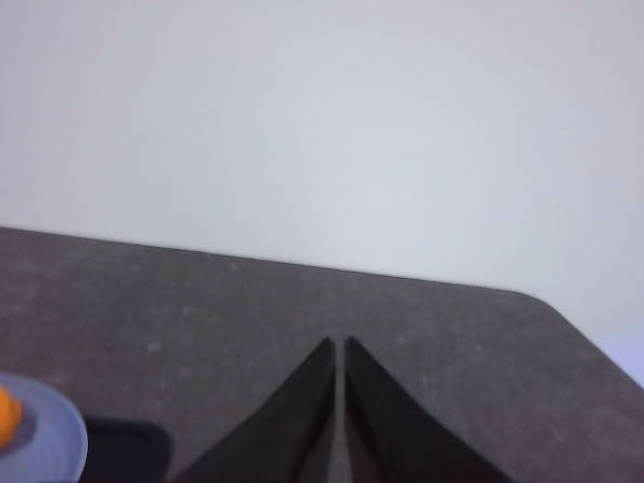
Let me know whether point (565,259) is farther from the camera than 30 centimetres. Return a boolean. True
Ranking point (146,44) and point (259,346) by distance from the camera, which comes out farther? Point (146,44).
distance camera point (274,332)
In cm, please. 56.1 centimetres.
Camera distance of point (468,336)? In cm, please. 63.3 centimetres.
Report the depth value at point (556,365). In cm, please. 59.8 centimetres.
